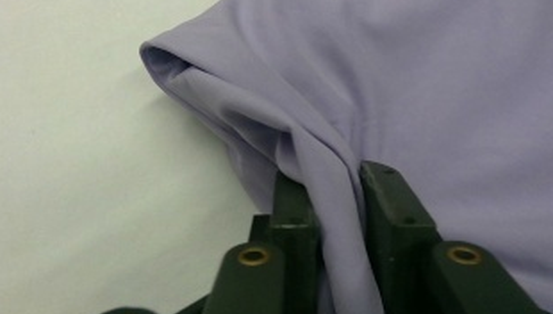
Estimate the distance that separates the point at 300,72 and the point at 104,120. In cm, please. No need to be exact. 7
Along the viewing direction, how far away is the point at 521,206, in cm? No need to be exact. 9
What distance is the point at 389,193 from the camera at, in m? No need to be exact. 0.08
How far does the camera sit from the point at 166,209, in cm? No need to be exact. 12
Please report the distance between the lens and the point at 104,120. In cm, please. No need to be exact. 13
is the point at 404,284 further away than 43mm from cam yes
